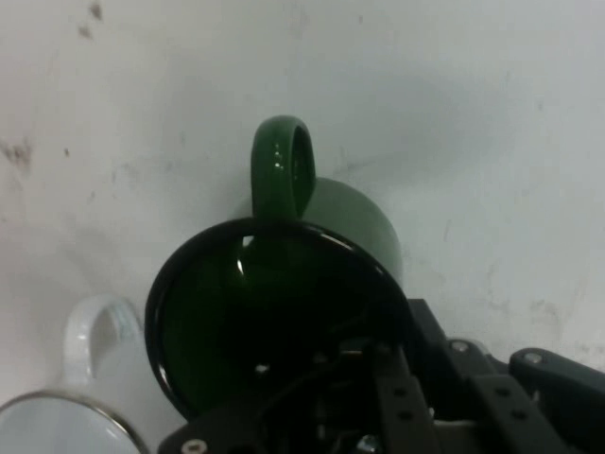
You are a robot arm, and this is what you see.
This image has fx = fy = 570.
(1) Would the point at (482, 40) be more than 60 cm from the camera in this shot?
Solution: Nope.
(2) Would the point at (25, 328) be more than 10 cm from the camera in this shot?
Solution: Yep.
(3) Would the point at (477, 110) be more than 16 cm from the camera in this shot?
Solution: Yep.
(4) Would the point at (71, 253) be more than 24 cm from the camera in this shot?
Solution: Yep.
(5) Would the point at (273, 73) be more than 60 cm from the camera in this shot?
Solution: Nope.
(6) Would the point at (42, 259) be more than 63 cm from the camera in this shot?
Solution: Nope.
